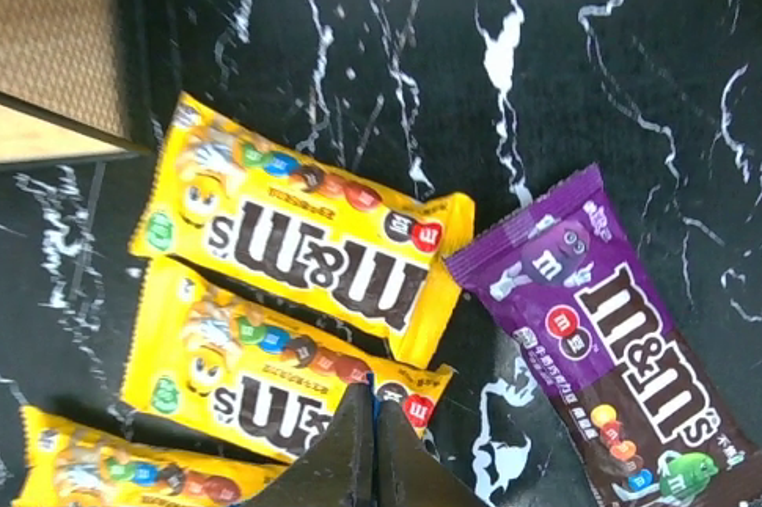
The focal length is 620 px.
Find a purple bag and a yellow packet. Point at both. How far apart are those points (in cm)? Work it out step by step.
Purple bag: pixel (556, 272), depth ≈ 21.8 cm
Yellow packet: pixel (245, 207), depth ≈ 22.2 cm
Difference in the image plane ≈ 11.3 cm
Depth difference = 22.2 - 21.8 = 0.4 cm
Total distance = √(difference in the image plane² + depth difference²) = √(11.3² + 0.4²) = 11.3 cm
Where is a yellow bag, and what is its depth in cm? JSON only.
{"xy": [85, 468], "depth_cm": 24.5}
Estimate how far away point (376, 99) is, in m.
0.235
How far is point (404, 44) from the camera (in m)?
0.231
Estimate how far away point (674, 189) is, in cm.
22.7
